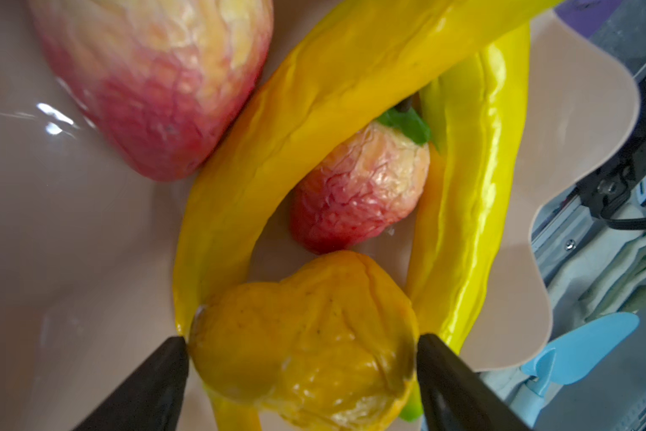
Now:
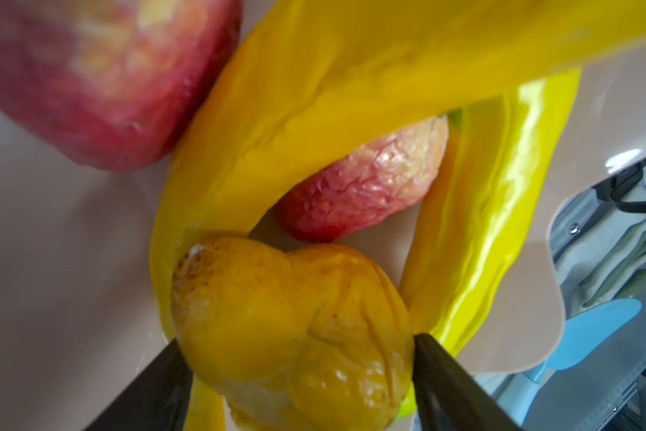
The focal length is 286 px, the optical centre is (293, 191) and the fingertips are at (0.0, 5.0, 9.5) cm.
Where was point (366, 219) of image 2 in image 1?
[366, 231]
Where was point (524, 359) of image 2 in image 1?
[519, 356]
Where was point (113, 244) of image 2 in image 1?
[160, 248]
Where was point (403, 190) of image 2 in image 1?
[394, 203]
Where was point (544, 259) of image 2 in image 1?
[529, 261]
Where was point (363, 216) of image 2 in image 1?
[363, 228]
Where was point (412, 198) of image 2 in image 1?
[402, 210]
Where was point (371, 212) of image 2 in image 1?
[370, 224]
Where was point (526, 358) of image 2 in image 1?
[520, 355]
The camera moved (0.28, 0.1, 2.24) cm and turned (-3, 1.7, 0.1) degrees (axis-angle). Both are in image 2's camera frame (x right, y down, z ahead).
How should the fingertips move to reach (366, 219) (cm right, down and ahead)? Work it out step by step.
Same point in image 1: (366, 231)
Lens distortion: small
With the camera's turn undone = (366, 231) rotated by (3, -1.7, -0.1) degrees = (357, 215)
Parallax in x = 357 - 366 = -9 px, too small to triangulate
Estimated depth ≈ 9.2 cm
Right of the camera = (x - centre x) · depth / focal length = (366 - 293) · 9.2 / 286 = 2.3 cm
Down from the camera = (y - centre y) · depth / focal length = (219 - 191) · 9.2 / 286 = 0.9 cm
Offset = (right, down, depth) - fingertips = (2.3, 0.9, 9.2) - (0.0, 5.0, 9.5) = (2.3, -4.1, -0.3) cm
Between the fingers? no
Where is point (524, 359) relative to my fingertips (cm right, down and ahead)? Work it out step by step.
Same point in image 1: (519, 356)
Lens distortion: small
With the camera's turn undone = (519, 356) rotated by (3, -1.7, -0.1) degrees = (500, 333)
Parallax in y = 333 - 359 = -26 px
Pixels from centre = 333 - 191 = 142 px
Depth = (focal length · move down - pixels from centre · move ahead) / parallax = (286 · 0.1 - 142 · 2.24) / (-26) = (28.6 - 318.08) / (-26) = -289.48 / (-26) = 11.1 cm
Right of the camera ≈ 9.0 cm
Down from the camera ≈ 6.1 cm
Offset = (right, down, depth) - fingertips = (9.0, 6.1, 11.1) - (0.0, 5.0, 9.5) = (9.0, 1.1, 1.6) cm
Between the fingers? no
